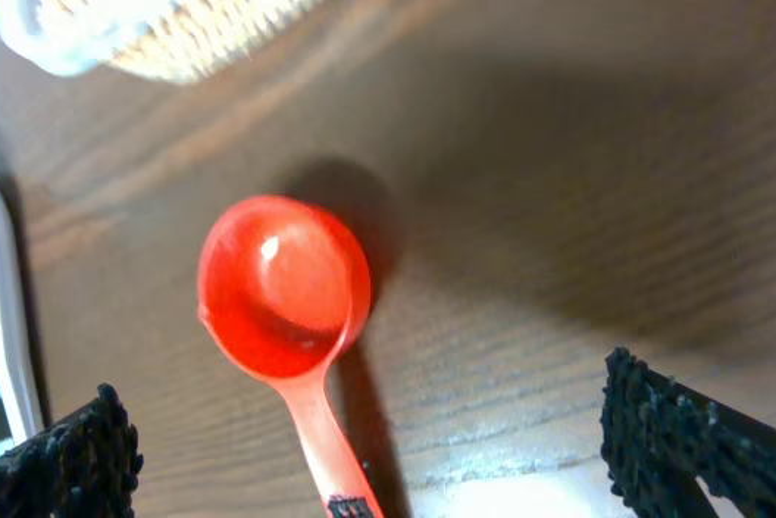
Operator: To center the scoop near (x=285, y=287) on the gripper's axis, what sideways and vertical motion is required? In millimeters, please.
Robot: It's 27 millimeters left and 23 millimeters down.
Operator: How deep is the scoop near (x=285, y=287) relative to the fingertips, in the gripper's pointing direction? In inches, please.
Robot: 3.9 inches in the pointing direction.
